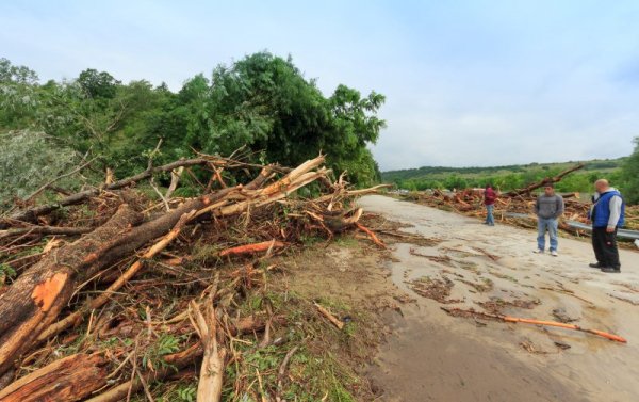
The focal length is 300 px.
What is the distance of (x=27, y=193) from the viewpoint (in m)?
5.81

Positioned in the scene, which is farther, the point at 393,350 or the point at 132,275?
the point at 132,275

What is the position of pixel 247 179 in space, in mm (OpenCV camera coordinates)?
(-1859, -551, 7762)

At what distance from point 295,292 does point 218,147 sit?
16.4 feet

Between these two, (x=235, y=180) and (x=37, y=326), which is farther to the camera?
(x=235, y=180)

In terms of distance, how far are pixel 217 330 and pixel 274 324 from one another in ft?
1.74

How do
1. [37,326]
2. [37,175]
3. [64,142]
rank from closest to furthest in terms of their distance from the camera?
[37,326] → [37,175] → [64,142]

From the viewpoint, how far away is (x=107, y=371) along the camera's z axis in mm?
2043

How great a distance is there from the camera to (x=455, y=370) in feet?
7.90

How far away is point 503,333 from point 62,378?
3559 mm

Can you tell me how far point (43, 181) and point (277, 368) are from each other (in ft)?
21.8

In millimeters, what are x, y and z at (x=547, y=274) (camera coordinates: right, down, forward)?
(3470, 1116, 4559)

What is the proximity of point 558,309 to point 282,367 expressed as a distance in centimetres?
316

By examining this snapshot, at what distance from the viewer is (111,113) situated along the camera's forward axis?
18094 millimetres

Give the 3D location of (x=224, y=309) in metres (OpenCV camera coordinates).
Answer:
(-0.87, 0.99, 2.73)

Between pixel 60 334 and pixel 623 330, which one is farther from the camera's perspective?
pixel 623 330

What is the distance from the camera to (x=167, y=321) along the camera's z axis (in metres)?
2.57

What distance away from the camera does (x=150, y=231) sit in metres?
3.53

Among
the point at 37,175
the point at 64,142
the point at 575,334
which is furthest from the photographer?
the point at 64,142

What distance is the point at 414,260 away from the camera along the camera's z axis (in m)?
4.98

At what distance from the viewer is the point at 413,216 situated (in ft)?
37.8

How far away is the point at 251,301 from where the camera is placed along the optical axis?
3084mm

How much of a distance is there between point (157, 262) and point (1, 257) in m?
1.72
